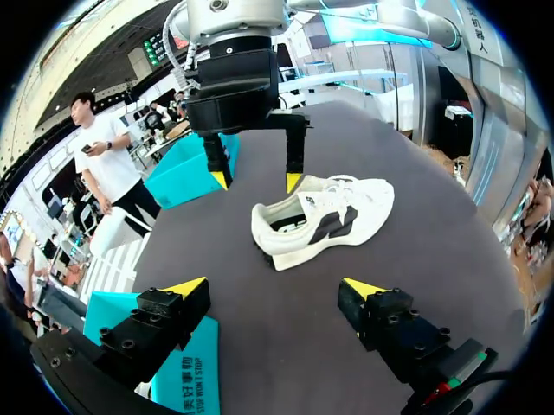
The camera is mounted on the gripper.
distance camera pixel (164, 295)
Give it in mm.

About 66 mm.

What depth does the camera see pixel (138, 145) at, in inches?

About 172.3 in.

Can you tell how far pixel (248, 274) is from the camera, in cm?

About 34.0 cm.

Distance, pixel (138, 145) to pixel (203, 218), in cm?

About 610.0 cm.

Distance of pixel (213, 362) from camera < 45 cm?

Yes.

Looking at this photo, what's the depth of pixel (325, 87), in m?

About 4.575 m.

